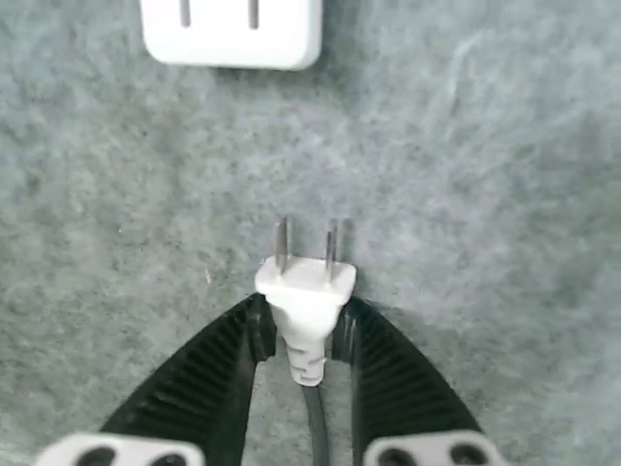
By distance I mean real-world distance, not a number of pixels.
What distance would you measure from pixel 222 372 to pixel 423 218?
0.058 metres

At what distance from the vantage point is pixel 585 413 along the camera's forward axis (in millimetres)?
127

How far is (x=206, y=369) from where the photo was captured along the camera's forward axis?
3.67 inches

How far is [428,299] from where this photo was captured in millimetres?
117

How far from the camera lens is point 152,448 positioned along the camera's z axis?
71mm

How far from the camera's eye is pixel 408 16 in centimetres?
8.8

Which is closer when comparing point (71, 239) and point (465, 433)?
point (465, 433)

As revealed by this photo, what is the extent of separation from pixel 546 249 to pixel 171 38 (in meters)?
0.094

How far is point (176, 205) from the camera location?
113 mm

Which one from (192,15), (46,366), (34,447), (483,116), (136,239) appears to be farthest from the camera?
(34,447)

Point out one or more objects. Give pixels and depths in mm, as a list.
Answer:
- white outlet socket (231, 29): 74 mm
- white two-prong plug (306, 283): 109 mm

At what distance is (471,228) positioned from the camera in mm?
106

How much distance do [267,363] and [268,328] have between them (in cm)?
2.5

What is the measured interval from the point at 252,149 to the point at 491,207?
0.058 metres

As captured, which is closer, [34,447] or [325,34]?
[325,34]

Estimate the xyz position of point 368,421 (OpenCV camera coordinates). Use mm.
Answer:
(9, 35, 82)

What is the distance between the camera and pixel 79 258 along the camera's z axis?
0.124 metres

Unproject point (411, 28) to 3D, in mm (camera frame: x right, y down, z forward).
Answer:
(19, -41, 89)
